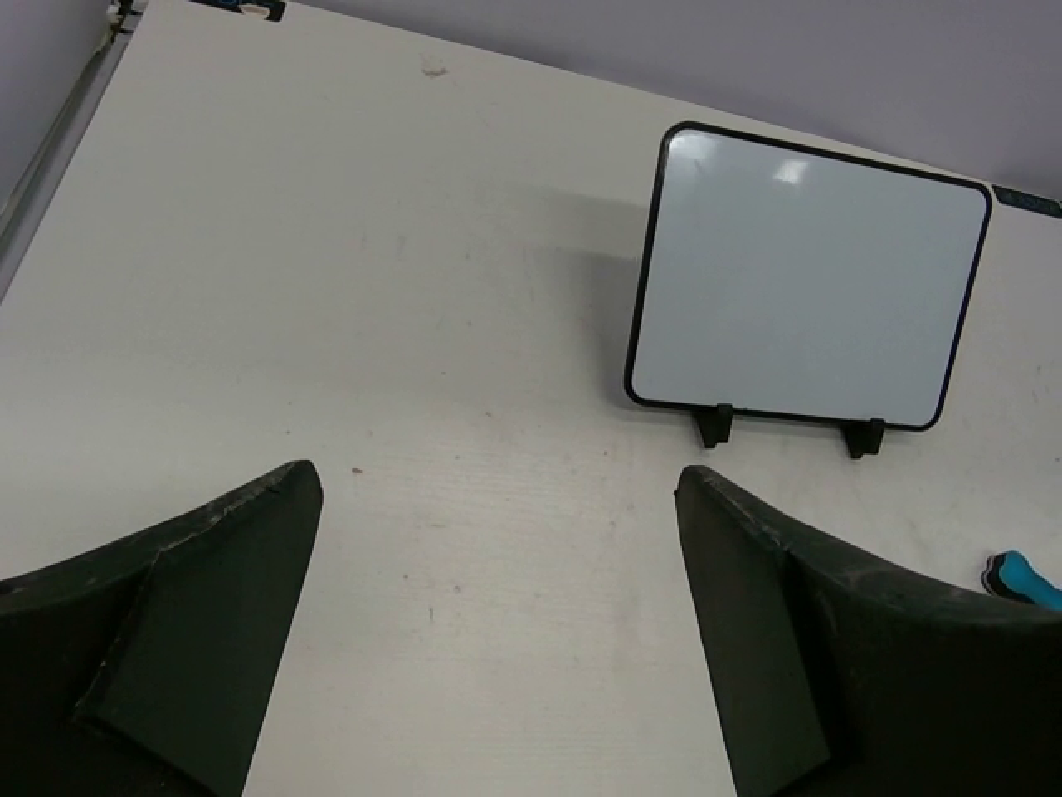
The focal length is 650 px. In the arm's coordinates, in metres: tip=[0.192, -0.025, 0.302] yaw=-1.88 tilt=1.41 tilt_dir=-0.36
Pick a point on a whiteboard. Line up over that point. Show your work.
Whiteboard: at (805, 286)
Spot straight below the gripper: (380, 660)
Offset right in the image ≈ 0.292 m
Offset up in the image ≈ 0.277 m
Image right, in the arm's axes = (cos(yaw), sin(yaw)) = (cos(-1.88), sin(-1.88)) = (-0.304, -0.953)
Image up, in the arm's axes = (-sin(yaw), cos(yaw)) = (0.953, -0.304)
Move = offset right · image right + offset up · image up = 0.292 · (-0.304, -0.953) + 0.277 · (0.953, -0.304) = (0.175, -0.362) m
Target = tip + move = (0.192, -0.025) + (0.175, -0.362) = (0.367, -0.387) m
Length of the move = √(0.175² + (-0.362)²) = 0.402 m
Lined up before the move (within 0.02 m)? 0.402 ≥ 0.02, so no
